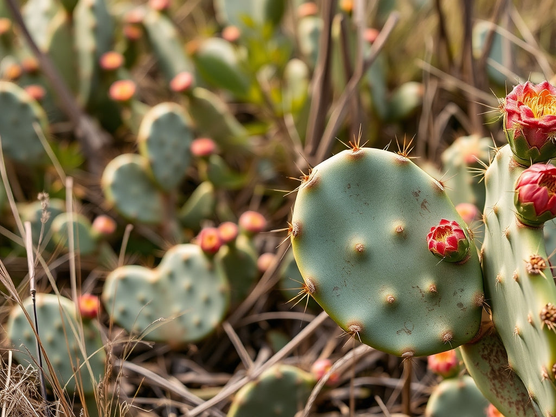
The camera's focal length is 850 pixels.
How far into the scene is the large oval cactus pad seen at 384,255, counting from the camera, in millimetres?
712 mm
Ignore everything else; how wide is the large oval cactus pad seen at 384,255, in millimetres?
137 mm
